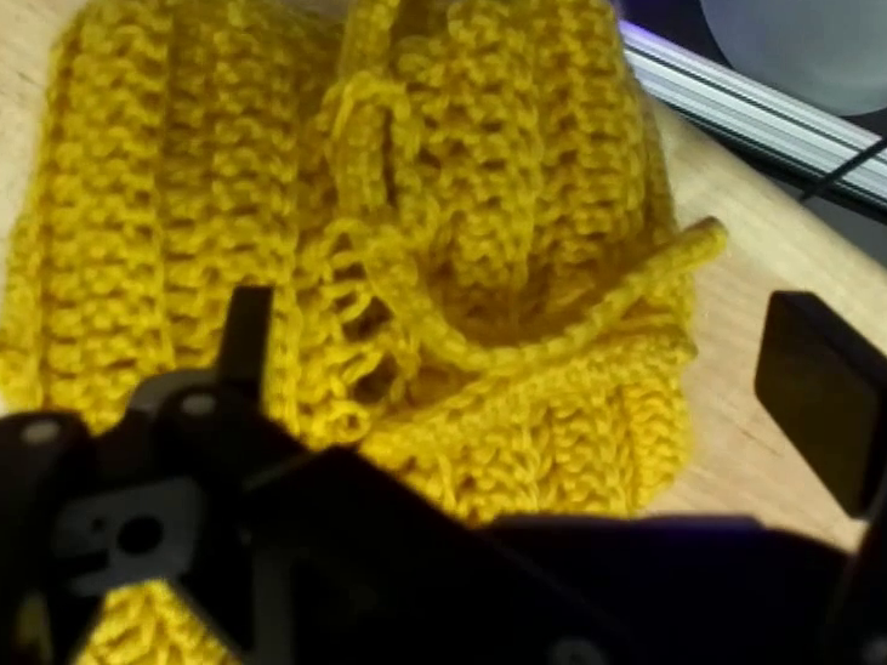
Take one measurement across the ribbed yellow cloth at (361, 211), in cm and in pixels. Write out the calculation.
Actual span ~ 15.2 cm
Endpoints: (41, 139), (691, 286)
Apparent span = sqrt((691 - 41)**2 + (286 - 139)**2) = 666 px
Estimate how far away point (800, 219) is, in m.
0.250
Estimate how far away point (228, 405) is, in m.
0.116
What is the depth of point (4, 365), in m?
0.202
